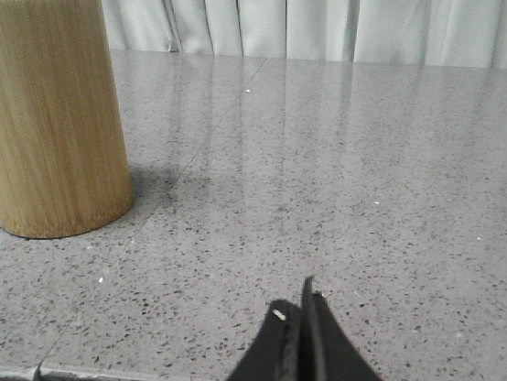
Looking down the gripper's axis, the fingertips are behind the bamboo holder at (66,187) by 14cm.
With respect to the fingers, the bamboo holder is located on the left.
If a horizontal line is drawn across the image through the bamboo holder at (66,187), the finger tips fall below it.
